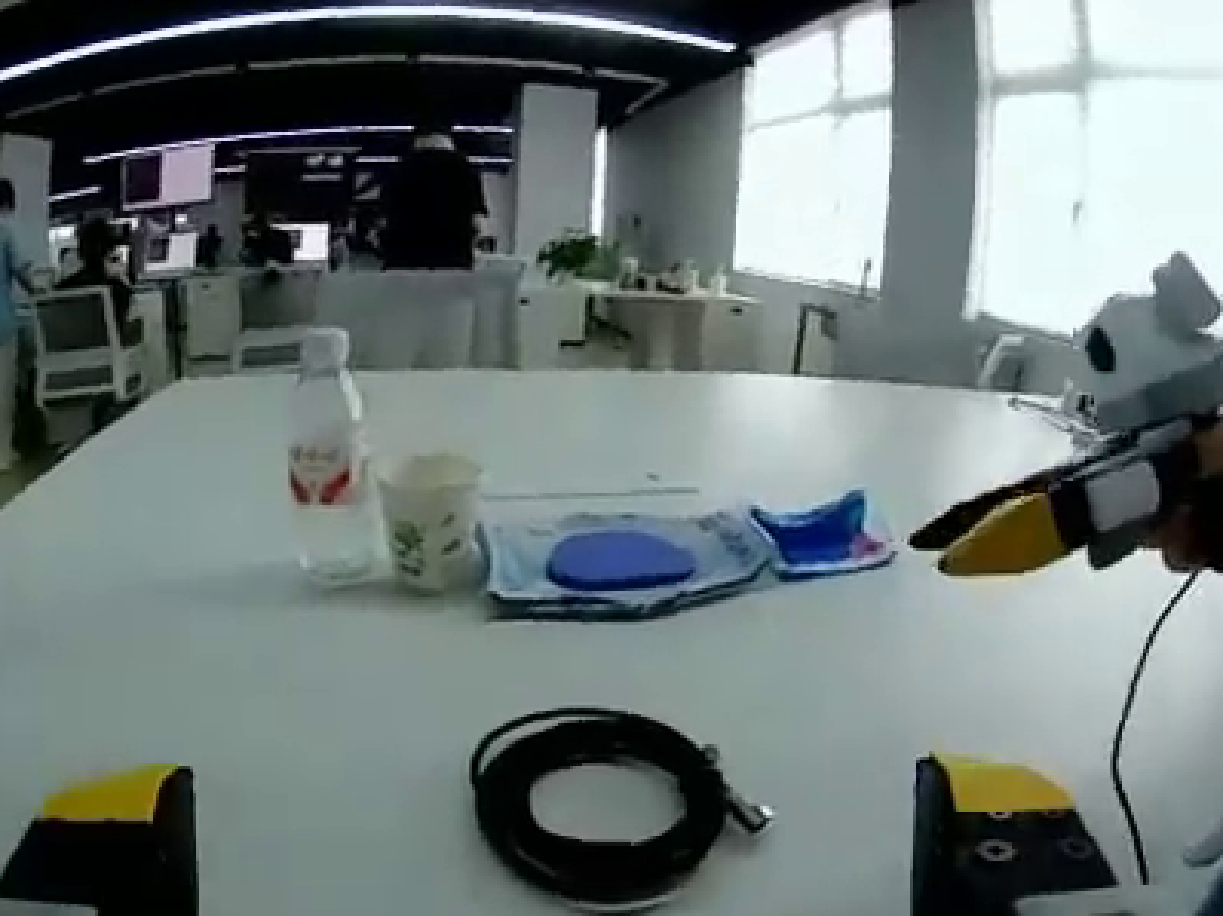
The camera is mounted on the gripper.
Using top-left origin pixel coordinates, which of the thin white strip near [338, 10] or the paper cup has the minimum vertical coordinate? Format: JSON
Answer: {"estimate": "the thin white strip"}
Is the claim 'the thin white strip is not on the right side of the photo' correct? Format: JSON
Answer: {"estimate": "yes"}
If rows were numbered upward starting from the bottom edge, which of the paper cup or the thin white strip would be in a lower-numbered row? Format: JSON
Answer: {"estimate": "the paper cup"}
